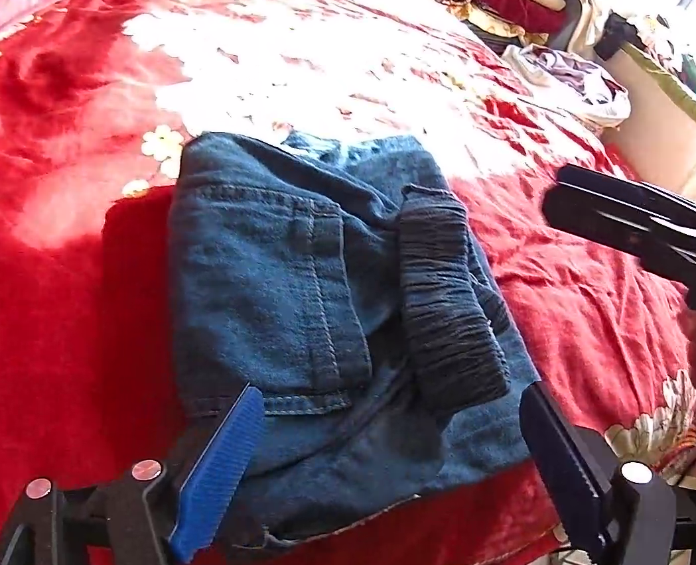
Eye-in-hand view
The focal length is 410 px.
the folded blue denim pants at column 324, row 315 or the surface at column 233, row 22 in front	the folded blue denim pants at column 324, row 315
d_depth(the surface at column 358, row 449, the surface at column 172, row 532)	7.6 centimetres
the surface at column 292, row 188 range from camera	18.8 centimetres
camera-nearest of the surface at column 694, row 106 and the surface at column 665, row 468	the surface at column 665, row 468
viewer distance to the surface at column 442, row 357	14.9 centimetres
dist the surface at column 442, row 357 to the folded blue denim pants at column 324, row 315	4.9 centimetres
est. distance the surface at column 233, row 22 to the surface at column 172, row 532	48.9 centimetres
